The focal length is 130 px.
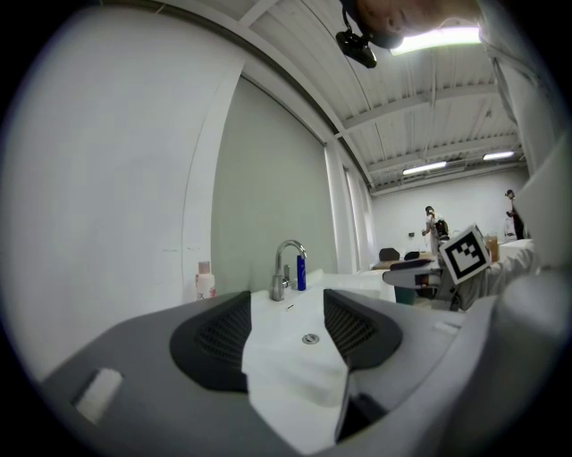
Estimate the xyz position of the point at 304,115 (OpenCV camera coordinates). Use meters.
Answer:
(0.197, -1.365, 1.360)

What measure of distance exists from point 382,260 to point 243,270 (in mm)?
2855

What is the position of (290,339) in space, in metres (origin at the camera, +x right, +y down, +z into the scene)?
(0.007, 0.429, 0.419)

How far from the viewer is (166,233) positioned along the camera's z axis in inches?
12.37

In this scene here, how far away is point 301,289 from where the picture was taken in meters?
0.638

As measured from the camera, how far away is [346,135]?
5.930 ft

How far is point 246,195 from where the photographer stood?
72.3 cm

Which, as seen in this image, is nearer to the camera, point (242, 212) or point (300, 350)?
point (300, 350)

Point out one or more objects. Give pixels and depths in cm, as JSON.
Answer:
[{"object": "blue bottle", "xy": [302, 273], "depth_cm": 64.4}, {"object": "pink bottle", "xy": [205, 282], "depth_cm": 29.3}]

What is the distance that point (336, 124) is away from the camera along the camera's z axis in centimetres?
160.6

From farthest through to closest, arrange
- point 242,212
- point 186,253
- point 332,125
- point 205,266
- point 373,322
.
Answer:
point 332,125 > point 242,212 > point 186,253 > point 205,266 > point 373,322

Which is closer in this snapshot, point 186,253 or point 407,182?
point 186,253

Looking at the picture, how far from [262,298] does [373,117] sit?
2.467 meters

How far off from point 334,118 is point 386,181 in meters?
3.327

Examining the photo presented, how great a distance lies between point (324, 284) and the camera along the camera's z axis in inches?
28.84

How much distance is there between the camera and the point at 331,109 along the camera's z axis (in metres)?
1.355

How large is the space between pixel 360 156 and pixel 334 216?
168.0cm

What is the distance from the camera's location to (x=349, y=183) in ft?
8.574
